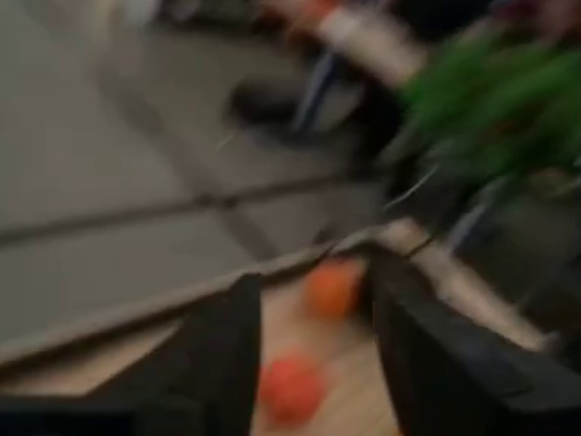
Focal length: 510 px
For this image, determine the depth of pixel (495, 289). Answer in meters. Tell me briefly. The camera is separated from pixel (495, 289) by 2.692 meters.
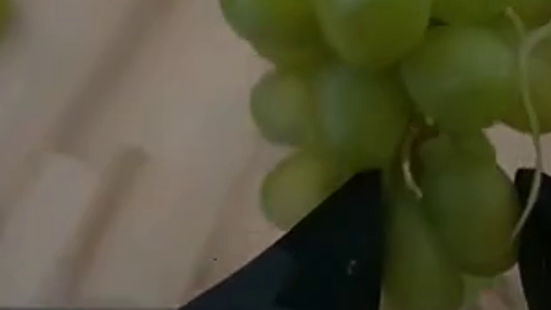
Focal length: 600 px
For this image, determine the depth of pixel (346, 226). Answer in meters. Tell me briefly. The camera is separated from pixel (346, 226) by 0.082 meters.
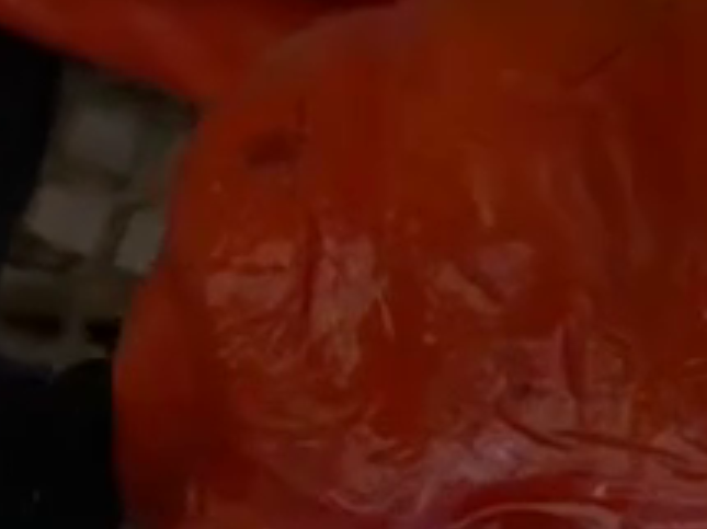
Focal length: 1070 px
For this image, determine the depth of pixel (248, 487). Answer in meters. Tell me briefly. The camera is separated from pixel (248, 487) by 0.095 meters.
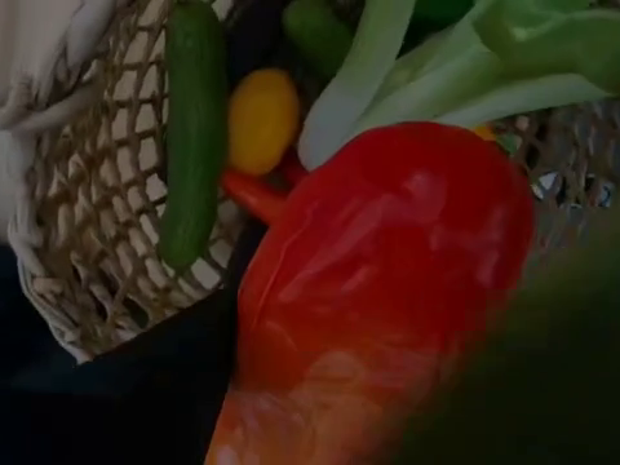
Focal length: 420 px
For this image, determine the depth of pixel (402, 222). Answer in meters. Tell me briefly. The camera is separated from pixel (402, 222) by 0.085 meters.
